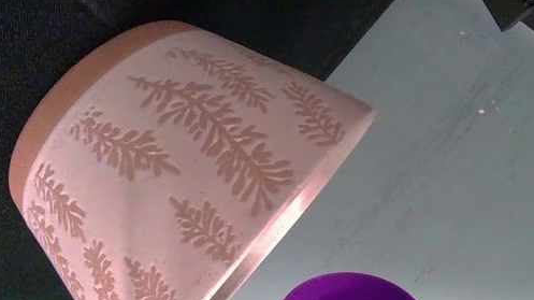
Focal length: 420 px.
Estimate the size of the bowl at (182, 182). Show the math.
Actual size ≈ 9.8 cm
Edge pixels: (63, 281), (262, 55)
Size in the image = √((262 − 63)² + (281 − 55)²) = 301 px
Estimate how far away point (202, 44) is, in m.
0.138
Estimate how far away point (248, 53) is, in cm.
14.5
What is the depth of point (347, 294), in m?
0.159
